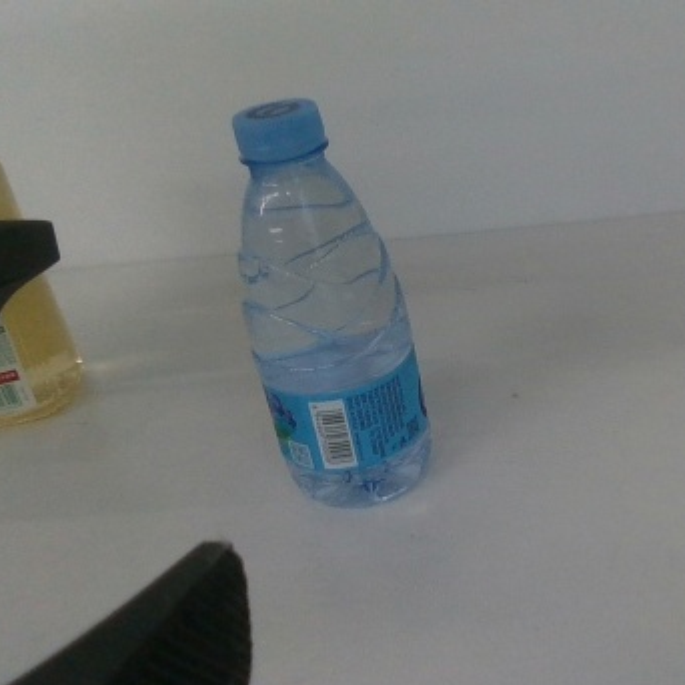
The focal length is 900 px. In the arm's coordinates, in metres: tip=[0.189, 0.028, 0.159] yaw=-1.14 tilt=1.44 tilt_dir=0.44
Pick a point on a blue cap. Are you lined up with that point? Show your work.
Blue cap: at (279, 127)
Going straight down, the gripper lands: below the picture
Gap right in the picture ≈ -0.067 m
Gap up in the picture ≈ 0.226 m
Picture right, in the arm's axes = (cos(yaw), sin(yaw)) = (cos(-1.14), sin(-1.14)) = (0.418, -0.909)
Picture up, in the arm's axes = (-sin(yaw), cos(yaw)) = (0.909, 0.418)
Move = gap right × picture right + gap up × picture up = -0.067 × (0.418, -0.909) + 0.226 × (0.909, 0.418) = (0.177, 0.155) m
New position = tip + move = (0.189, 0.028) + (0.177, 0.155) = (0.366, 0.183) m
Distance to move = √(0.177² + 0.155²) = 0.235 m
Lined up (within 0.02 m)? 0.235 ≥ 0.02, so no
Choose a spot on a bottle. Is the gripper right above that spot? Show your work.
Bottle: at (331, 339)
Going straight down, the gripper lands: below the picture
Gap right in the picture ≈ -0.064 m
Gap up in the picture ≈ 0.219 m
Picture right, in the arm's axes = (cos(yaw), sin(yaw)) = (cos(-1.14), sin(-1.14)) = (0.418, -0.909)
Picture up, in the arm's axes = (-sin(yaw), cos(yaw)) = (0.909, 0.418)
Move = gap right × picture right + gap up × picture up = -0.064 × (0.418, -0.909) + 0.219 × (0.909, 0.418) = (0.172, 0.150) m
New position = tip + move = (0.189, 0.028) + (0.172, 0.150) = (0.361, 0.178) m
Distance to move = √(0.172² + 0.150²) = 0.228 m
Lined up (within 0.02 m)? 0.228 ≥ 0.02, so no
